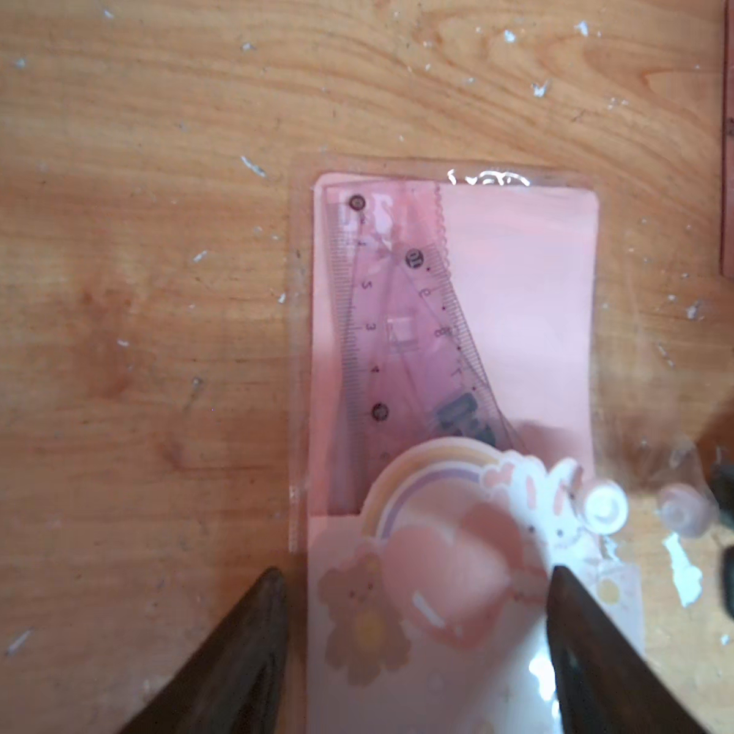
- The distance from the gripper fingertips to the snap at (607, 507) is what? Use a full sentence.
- Right now, the snap at (607, 507) is 2.0 in from the gripper tips.
